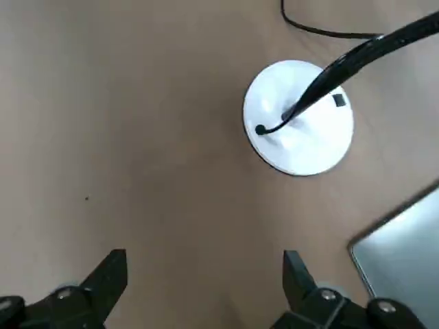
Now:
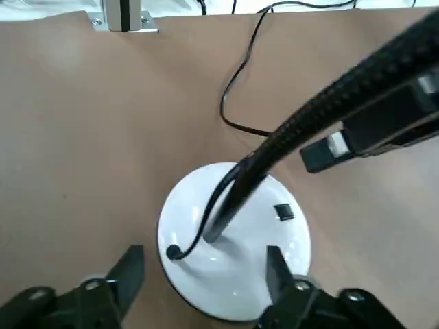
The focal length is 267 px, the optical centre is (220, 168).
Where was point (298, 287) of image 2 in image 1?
on the gripper
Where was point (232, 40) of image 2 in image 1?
out of view
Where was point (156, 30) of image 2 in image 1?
out of view
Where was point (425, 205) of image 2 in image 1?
out of view
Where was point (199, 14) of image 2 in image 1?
out of view
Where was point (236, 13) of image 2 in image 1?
out of view
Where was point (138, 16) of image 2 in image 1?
out of view
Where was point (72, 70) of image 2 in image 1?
out of view
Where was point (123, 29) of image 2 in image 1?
out of view
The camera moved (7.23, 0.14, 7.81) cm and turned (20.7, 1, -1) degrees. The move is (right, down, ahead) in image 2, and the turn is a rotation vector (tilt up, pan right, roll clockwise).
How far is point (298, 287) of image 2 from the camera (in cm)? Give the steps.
In image 1: it moves with the camera, so can't triangulate
Depth by eye ~ 10.0 cm
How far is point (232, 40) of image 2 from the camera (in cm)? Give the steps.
In image 1: out of view, so can't triangulate
Depth by eye ~ 39.0 cm
